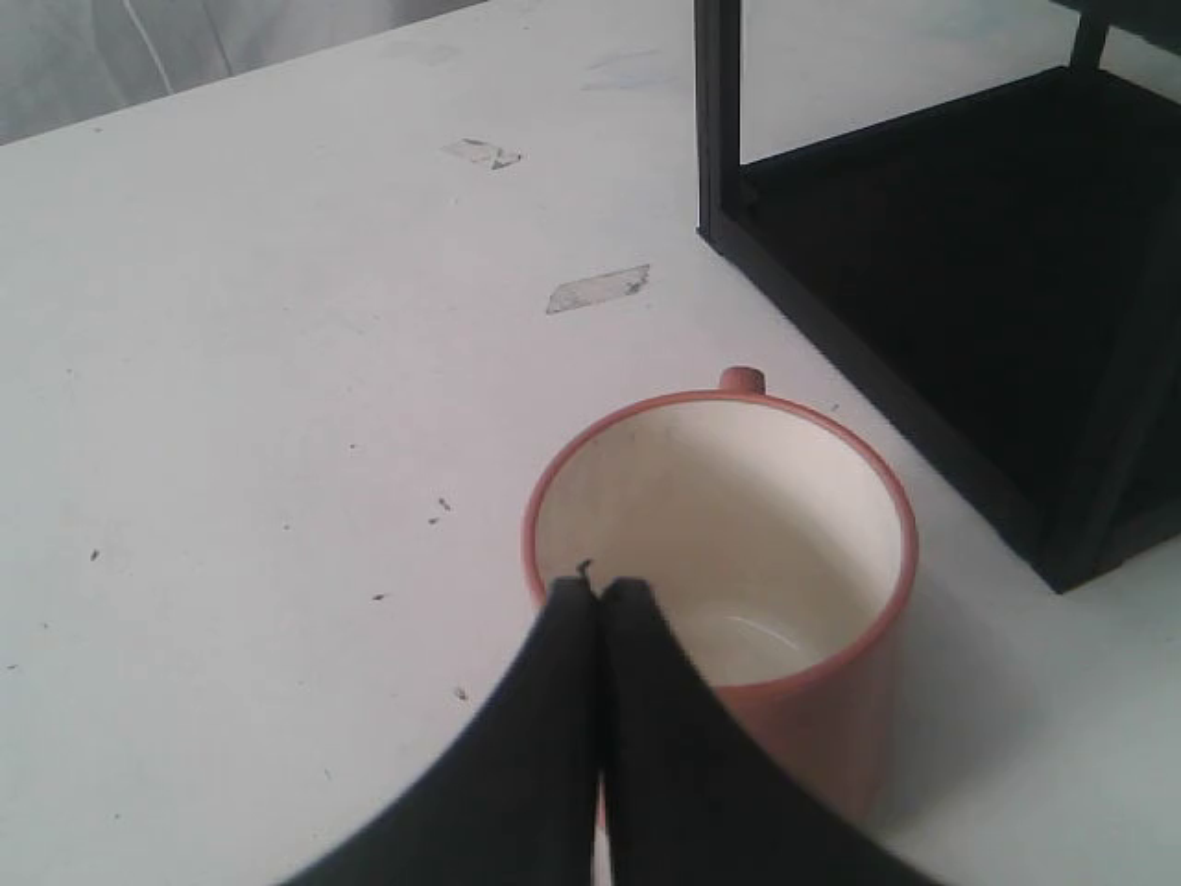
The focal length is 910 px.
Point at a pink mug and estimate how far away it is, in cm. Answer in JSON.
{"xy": [764, 525], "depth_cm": 23.4}
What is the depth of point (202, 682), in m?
0.278
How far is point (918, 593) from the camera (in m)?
0.274
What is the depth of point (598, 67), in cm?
61.3
